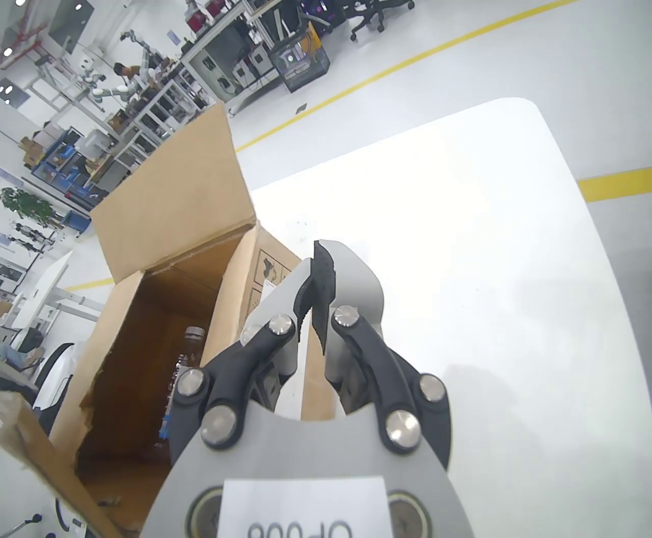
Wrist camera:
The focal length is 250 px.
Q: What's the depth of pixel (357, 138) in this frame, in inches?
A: Maybe 63.4 in.
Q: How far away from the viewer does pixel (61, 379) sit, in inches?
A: It's roughly 58.3 in from the lens.
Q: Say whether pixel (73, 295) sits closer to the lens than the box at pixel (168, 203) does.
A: Nope
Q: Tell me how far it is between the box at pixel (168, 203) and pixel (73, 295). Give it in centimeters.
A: Looks like 207.3 cm.
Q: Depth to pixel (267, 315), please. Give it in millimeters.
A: It's about 92 mm away.
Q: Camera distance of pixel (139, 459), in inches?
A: Around 12.0 in.
